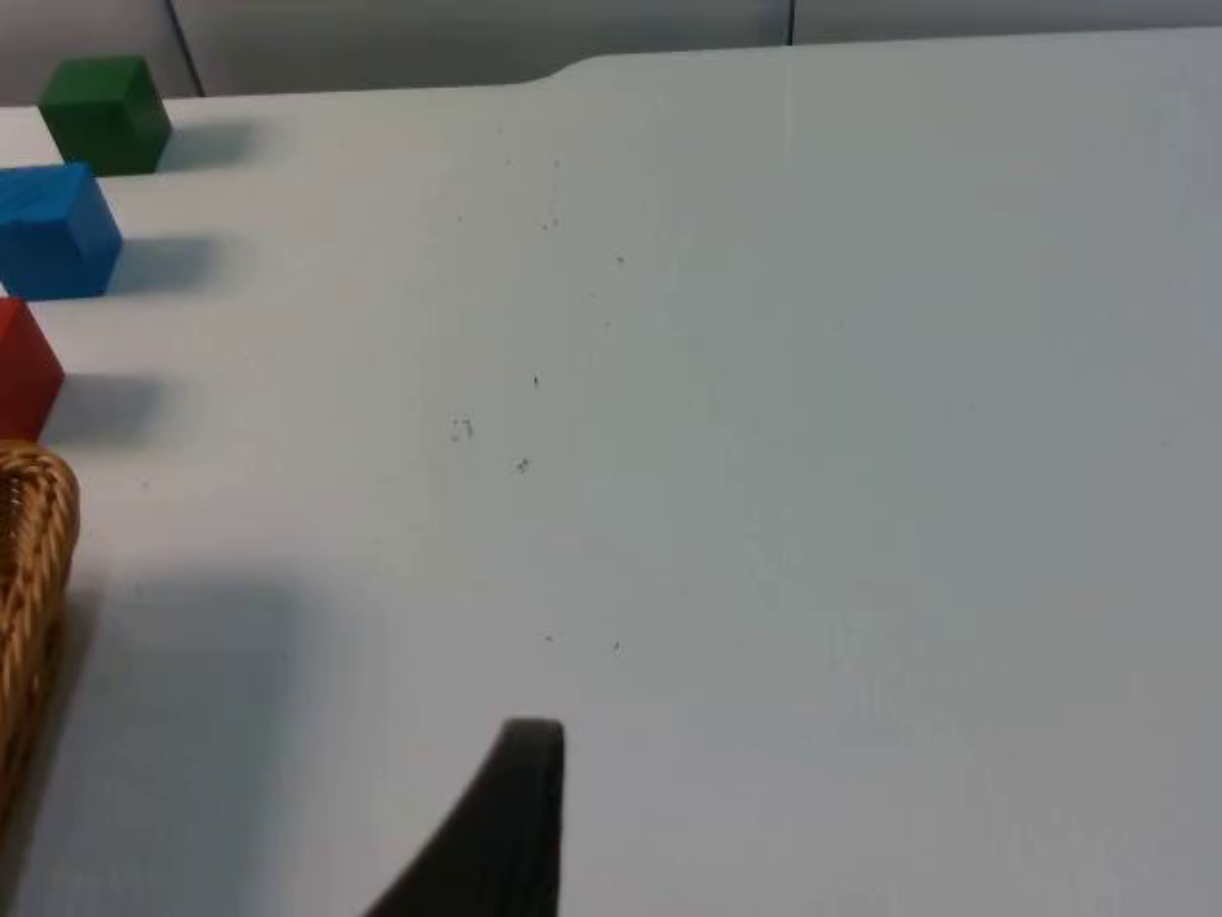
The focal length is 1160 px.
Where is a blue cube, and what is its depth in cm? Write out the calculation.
Position in the image: (62, 239)
Opposite edges: (61, 167), (61, 298)
Apparent size = 298 - 167 = 131 px
Real size: about 6.8 cm
Distance = focal length * real size / apparent size = 1160 * 6.8 / 131 = 60.2 cm
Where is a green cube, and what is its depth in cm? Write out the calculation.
Position in the image: (104, 113)
Opposite edges: (45, 119), (165, 113)
Apparent size = sqrt((165 - 45)^2 + (119 - 113)^2) = 120 px
Real size: about 6.7 cm
Distance = focal length * real size / apparent size = 1160 * 6.7 / 120 = 64.8 cm
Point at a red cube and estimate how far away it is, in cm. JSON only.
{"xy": [31, 373], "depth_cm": 54.8}
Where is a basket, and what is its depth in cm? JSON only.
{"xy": [41, 501], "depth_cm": 43.1}
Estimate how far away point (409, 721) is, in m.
0.440
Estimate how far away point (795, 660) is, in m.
0.446
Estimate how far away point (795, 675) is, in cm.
44.2
